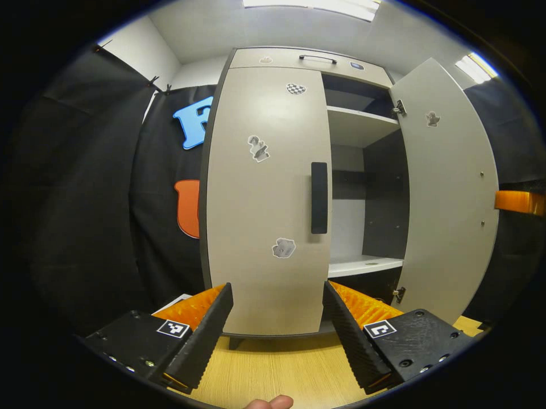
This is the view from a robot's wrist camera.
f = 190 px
Question: State how much farther from the camera the point at (145,182) is than the shoe cabinet @ (267,198).
Answer: 35.7cm

Question: Could you estimate how far the point at (212,115) is from the camera?
Answer: 32.4cm

Question: What is the depth value of the point at (307,234)?
Answer: 33.4cm

Question: How far from the camera would you say the point at (424,128) is?
Answer: 27.0cm

